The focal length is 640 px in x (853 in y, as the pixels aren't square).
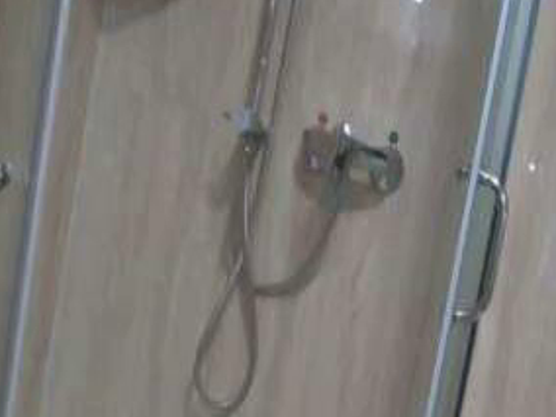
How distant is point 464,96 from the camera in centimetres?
120.6

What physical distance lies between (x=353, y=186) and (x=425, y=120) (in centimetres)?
16.7

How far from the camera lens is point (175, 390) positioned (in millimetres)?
1256

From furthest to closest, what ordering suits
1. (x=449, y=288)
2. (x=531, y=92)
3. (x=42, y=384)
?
(x=42, y=384)
(x=531, y=92)
(x=449, y=288)

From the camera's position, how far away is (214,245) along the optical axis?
1.278 metres

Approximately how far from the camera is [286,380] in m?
1.226

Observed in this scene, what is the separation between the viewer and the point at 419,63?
124.4 centimetres

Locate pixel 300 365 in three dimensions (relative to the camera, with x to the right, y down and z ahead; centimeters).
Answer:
(4.3, 22.6, 122.5)

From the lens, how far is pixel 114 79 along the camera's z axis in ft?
4.429

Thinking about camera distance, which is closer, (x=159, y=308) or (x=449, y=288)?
(x=449, y=288)

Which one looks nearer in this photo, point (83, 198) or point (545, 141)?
point (545, 141)

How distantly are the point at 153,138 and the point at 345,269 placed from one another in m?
0.426

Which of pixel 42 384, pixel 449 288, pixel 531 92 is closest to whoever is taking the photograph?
pixel 449 288

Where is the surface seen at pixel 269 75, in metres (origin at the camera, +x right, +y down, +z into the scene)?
(-0.014, -0.189, 1.289)

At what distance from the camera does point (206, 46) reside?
4.337 ft

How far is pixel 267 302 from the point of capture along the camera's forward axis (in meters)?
1.249

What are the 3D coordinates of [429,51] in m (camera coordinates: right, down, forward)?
(0.291, -0.222, 1.243)

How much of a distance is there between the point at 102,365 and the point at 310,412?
1.357ft

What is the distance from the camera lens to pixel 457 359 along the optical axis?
841mm

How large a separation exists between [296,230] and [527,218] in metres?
0.438

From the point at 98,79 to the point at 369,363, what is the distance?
2.237 feet

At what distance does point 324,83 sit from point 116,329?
21.34 inches
